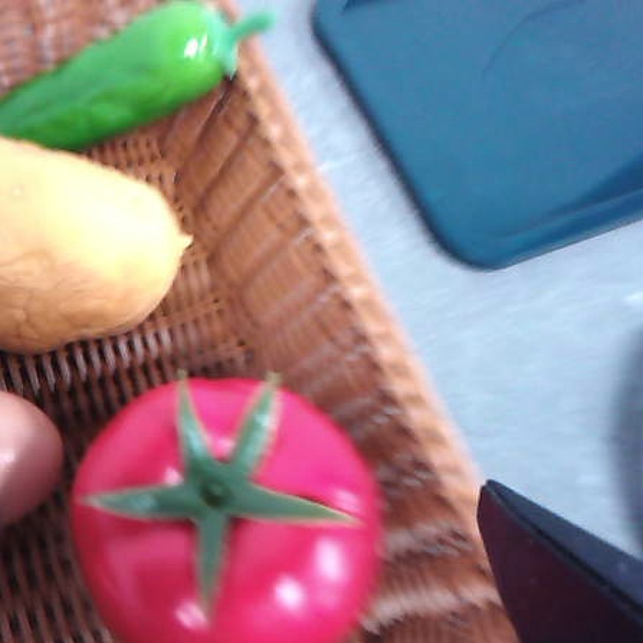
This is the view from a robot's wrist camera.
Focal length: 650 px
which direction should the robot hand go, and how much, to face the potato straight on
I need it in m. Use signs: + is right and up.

[-0.065, 0.034]

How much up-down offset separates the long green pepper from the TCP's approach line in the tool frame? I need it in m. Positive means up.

0.070

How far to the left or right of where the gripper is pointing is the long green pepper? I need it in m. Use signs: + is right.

-0.070

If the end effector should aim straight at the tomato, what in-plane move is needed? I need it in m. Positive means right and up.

[-0.004, -0.023]

